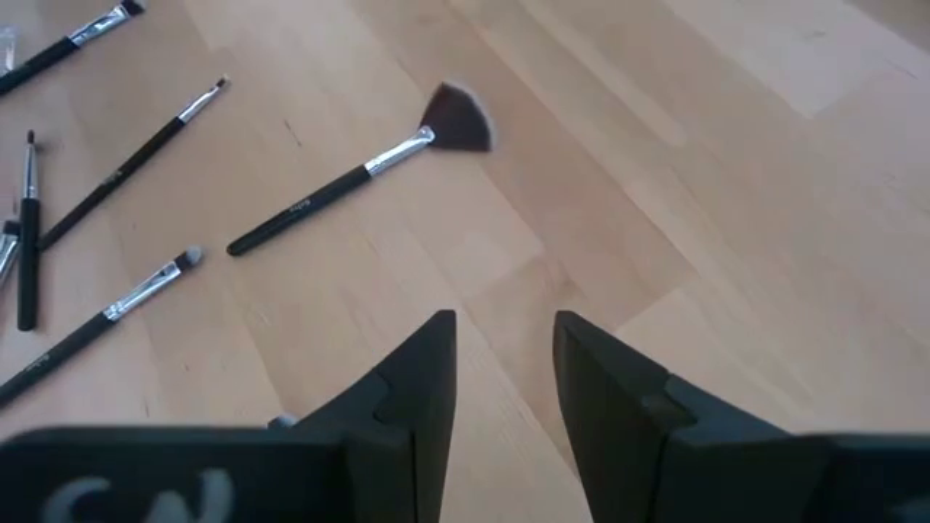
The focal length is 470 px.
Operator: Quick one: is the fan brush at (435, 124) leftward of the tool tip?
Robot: yes
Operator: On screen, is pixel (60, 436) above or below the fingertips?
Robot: In the camera image, pixel (60, 436) is below the fingertips.
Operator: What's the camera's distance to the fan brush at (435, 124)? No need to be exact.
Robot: The camera is 0.26 metres from the fan brush at (435, 124).
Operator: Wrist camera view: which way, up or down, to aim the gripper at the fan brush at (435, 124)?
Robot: Up.
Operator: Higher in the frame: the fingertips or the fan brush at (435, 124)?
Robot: In the frame, the fan brush at (435, 124) appears higher than the fingertips.
